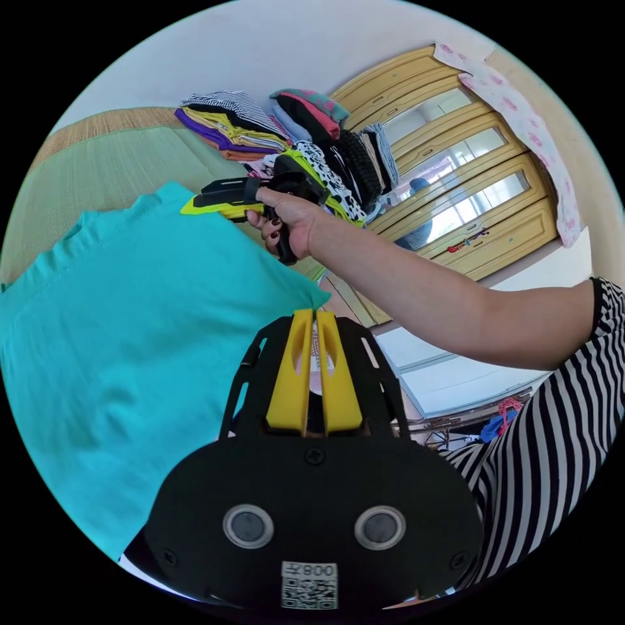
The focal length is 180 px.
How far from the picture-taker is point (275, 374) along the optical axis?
8.0cm

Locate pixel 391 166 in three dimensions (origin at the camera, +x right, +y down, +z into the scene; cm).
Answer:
(42.3, -82.6, 75.0)

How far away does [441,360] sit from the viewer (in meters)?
1.62

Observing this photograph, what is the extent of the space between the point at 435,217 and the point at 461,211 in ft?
0.77

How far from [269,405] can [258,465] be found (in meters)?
0.03

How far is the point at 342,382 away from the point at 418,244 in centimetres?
163.4

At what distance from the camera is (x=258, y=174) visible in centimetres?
51.8

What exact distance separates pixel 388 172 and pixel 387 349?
1.55 metres

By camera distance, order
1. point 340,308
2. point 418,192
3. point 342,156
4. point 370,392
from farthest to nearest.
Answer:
point 340,308 → point 418,192 → point 342,156 → point 370,392

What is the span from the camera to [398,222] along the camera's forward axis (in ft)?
4.11

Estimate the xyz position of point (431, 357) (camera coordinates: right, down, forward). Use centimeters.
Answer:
(121.9, 42.0, 164.9)

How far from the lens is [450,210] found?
1.02 m

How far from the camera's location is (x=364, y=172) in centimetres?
77.9

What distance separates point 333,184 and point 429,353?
176.8 centimetres

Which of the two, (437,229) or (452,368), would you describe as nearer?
(437,229)

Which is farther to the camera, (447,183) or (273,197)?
(447,183)

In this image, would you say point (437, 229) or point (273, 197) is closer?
point (273, 197)

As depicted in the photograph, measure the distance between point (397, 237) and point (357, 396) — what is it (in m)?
1.58

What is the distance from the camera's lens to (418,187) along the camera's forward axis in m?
1.02

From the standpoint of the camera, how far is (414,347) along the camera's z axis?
1651 millimetres

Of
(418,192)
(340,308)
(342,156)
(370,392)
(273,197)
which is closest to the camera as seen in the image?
(370,392)

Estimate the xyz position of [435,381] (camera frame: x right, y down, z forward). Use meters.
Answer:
(1.436, 0.768, 1.827)

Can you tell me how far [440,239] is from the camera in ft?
3.89
